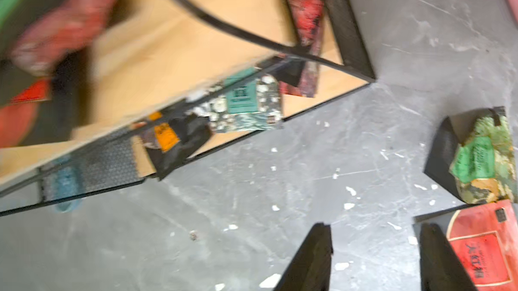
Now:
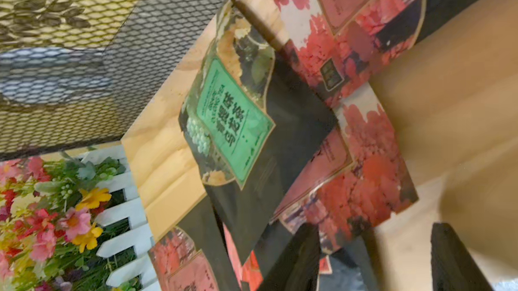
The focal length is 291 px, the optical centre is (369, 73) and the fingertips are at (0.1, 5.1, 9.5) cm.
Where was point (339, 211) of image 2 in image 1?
[61, 48]
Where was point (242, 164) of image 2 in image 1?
out of view
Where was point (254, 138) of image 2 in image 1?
out of view
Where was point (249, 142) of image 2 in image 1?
out of view
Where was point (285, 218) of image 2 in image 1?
[18, 53]
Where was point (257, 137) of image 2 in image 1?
out of view
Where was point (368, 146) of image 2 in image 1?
[97, 8]
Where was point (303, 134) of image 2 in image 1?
out of view
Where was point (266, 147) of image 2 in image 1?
[23, 2]
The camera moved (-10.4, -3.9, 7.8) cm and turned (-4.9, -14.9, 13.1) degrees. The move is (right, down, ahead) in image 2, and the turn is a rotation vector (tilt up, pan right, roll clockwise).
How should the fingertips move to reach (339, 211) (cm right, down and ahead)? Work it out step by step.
Same point in image 1: (61, 48)
Lens distortion: small
Corrected for the turn = (61, 48) rotated by (4.9, 14.9, -13.1) degrees = (188, 80)
Parallax in x = 188 - 339 = -151 px
Pixels from centre = 188 - 369 = -181 px
Depth = (focal length * move right - pixels from centre * move ahead) / parallax = (291 * (-10.4) - (-181) * 7.8) / (-151) = (-3026.4 - (-1411.8)) / (-151) = -1614.6 / (-151) = 10.7 cm
Right of the camera ≈ -1.1 cm
Down from the camera ≈ 4.7 cm
From the fingertips = (right, down, depth) - fingertips = (-1.1, 4.7, 10.7) - (0.1, 5.1, 9.5) = (-1.2, -0.4, 1.2) cm
Between the fingers? maybe
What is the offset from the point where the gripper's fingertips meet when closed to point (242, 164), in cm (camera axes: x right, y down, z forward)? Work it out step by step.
Same point in image 1: out of view, so can't triangulate
Estimated depth ≈ 13.5 cm
Right of the camera ≈ -5.9 cm
Down from the camera ≈ 4.0 cm
From the fingertips = (right, down, depth) - fingertips = (-5.9, 4.0, 13.5) - (0.1, 5.1, 9.5) = (-6.0, -1.1, 4.0) cm
Between the fingers? no
